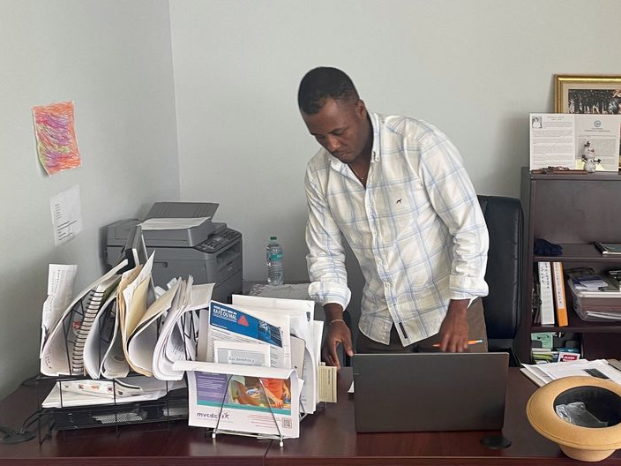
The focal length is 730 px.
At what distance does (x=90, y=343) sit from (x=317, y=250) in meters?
0.78

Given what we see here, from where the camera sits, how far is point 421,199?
6.71 ft

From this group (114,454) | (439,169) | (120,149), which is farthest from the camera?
(120,149)

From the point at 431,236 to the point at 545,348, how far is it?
1.40 m

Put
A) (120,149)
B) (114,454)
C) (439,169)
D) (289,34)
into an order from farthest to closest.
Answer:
(289,34) → (120,149) → (439,169) → (114,454)

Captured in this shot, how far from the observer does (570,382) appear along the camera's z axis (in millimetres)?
1608

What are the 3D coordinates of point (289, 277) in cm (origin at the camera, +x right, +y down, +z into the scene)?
(-10, 21, 346)

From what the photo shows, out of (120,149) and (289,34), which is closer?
(120,149)

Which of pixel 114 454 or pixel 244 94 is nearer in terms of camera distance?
pixel 114 454

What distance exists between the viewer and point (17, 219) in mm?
1987

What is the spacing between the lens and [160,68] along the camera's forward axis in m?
3.15

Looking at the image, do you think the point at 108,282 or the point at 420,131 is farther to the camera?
the point at 420,131

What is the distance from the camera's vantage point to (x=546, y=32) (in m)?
3.11

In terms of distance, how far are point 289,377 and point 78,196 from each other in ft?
3.76

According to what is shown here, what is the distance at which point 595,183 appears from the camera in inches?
125

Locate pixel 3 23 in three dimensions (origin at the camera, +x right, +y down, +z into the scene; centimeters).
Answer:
(-81, -55, 192)

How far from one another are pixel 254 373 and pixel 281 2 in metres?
2.08

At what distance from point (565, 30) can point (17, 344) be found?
2.48 meters

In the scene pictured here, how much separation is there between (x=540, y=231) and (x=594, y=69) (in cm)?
73

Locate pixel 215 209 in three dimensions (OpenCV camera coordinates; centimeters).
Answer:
(-37, -9, 284)

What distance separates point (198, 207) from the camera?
2859mm

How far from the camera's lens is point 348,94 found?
1.89 metres

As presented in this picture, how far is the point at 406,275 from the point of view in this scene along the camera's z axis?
83.5 inches
